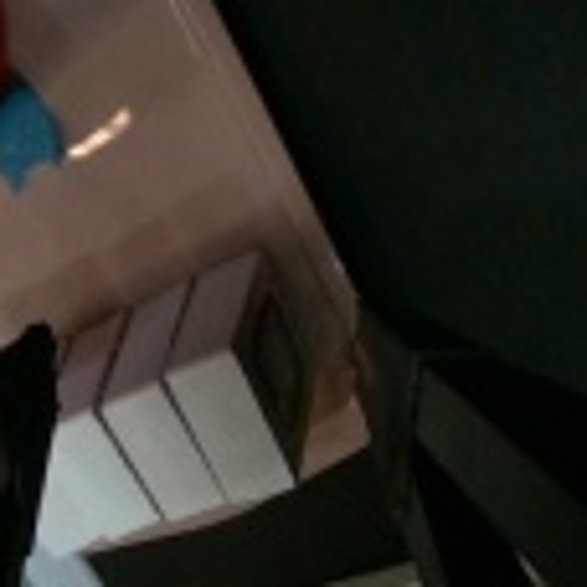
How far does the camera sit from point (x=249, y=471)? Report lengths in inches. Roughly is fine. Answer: 9 in
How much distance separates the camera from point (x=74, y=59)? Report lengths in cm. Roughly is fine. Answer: 22 cm
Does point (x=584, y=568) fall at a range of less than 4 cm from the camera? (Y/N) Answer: N
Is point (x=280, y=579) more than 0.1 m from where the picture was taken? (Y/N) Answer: Y
